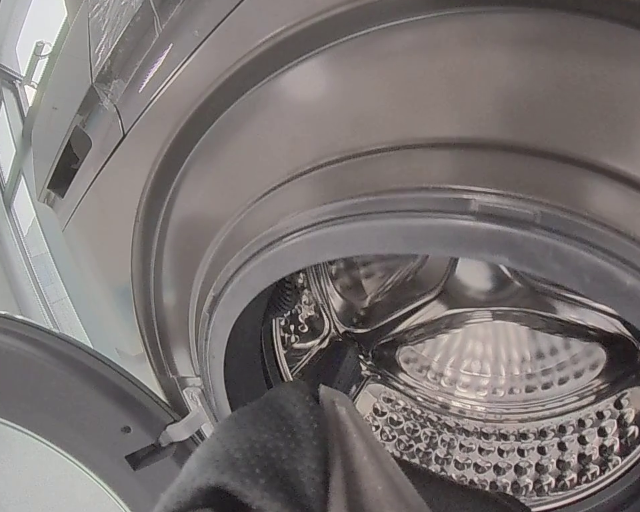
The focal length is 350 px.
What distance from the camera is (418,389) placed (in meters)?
0.521

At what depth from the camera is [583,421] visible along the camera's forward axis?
14.67 inches

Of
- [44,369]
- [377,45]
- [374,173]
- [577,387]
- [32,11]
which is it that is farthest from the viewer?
[32,11]

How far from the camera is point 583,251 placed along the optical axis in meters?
0.099

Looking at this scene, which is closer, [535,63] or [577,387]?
[535,63]

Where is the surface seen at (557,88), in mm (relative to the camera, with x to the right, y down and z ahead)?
(75, -49, 87)

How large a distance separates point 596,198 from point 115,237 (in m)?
0.293

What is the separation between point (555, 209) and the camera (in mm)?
102

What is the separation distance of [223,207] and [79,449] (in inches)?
9.82

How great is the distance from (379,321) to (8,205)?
3.696m

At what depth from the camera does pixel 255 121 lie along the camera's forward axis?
0.147m

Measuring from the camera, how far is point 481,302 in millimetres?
426

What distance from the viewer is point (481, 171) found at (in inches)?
4.40

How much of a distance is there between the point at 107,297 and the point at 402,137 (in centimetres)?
31.0

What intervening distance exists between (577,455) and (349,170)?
46.6cm

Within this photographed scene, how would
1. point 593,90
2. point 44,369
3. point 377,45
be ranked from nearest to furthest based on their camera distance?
point 593,90 < point 377,45 < point 44,369

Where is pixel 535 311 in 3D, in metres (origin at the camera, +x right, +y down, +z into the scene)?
(0.266, 0.075, 0.395)

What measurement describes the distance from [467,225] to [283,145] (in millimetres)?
84

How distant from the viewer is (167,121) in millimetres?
166

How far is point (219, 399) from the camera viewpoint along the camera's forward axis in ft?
0.840

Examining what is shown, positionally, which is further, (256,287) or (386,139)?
(256,287)

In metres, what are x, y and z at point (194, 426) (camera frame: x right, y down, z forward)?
(-0.109, 0.154, 0.286)

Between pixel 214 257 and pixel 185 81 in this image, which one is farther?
pixel 214 257
